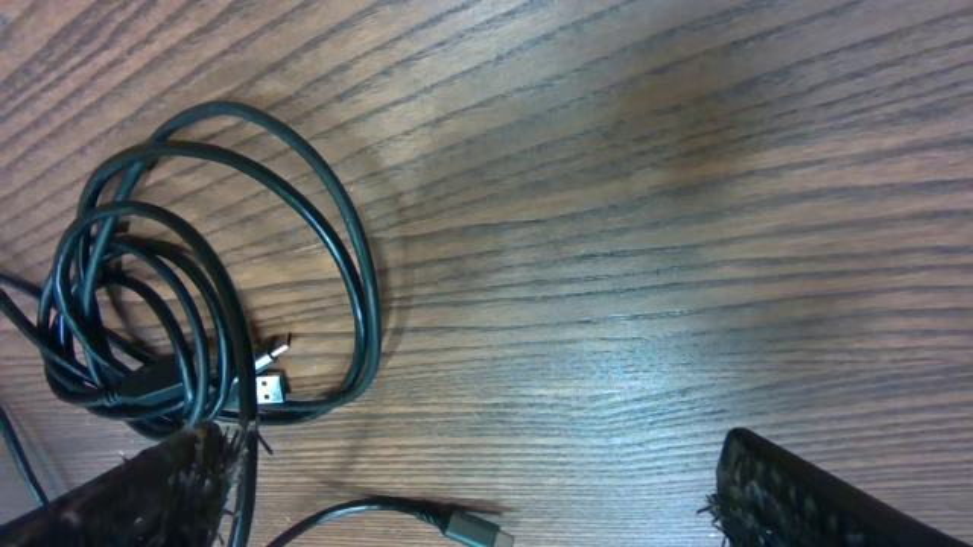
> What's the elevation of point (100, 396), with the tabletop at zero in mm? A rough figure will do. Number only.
28
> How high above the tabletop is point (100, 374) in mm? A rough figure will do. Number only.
21
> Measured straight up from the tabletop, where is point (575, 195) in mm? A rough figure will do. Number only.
0
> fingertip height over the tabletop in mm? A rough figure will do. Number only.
72
